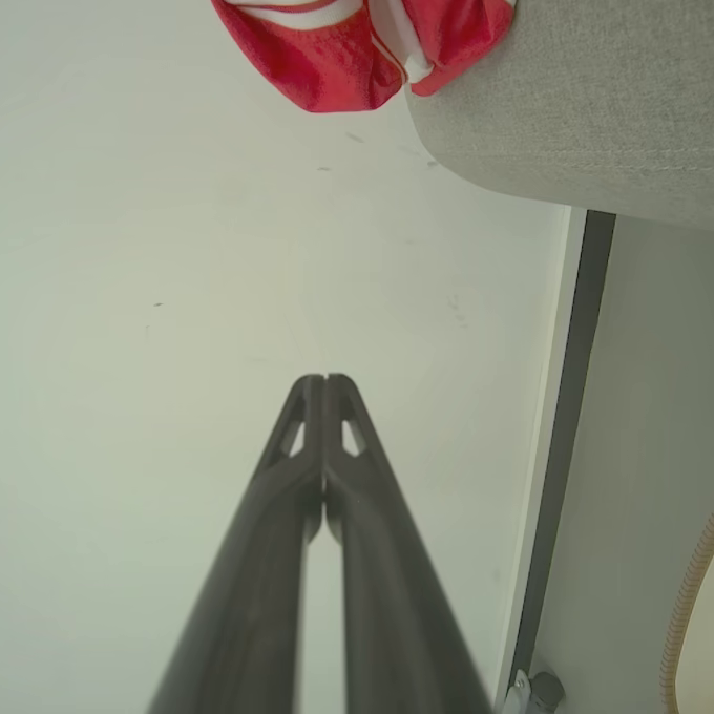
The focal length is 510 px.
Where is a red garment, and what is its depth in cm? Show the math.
Pixel: (351, 27)
Opposite edges: (232, 35), (503, 35)
Apparent span = 503 - 232 = 271 px
True span ≈ 12.3 cm
Distance from the camera = focal length · true span / apparent span = 510 · 12.3 / 271 = 23.1 cm
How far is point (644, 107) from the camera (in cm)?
17.8
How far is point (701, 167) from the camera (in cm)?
17.4
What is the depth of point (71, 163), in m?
0.547
